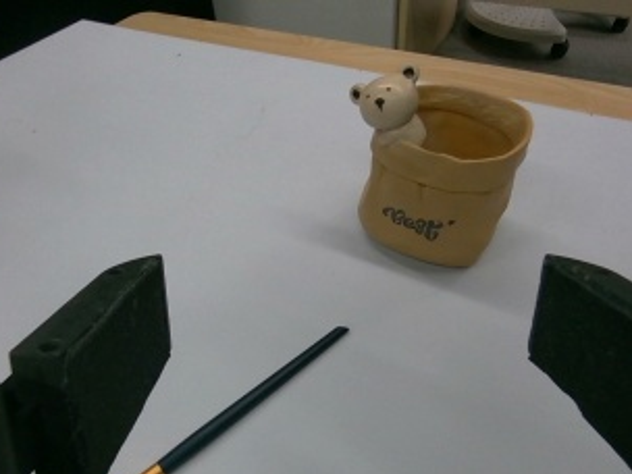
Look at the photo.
1. Along the camera's axes, how far is it from the pen near (240,408) to the tan cup near (433,202) in each of left/right, up/down and forward/back?
Right by 0.094 metres, then up by 0.097 metres, then forward by 0.016 metres
2. If the gripper fingers can only open to 0.03 metres, is the tan cup too wide to fit between them?
Yes
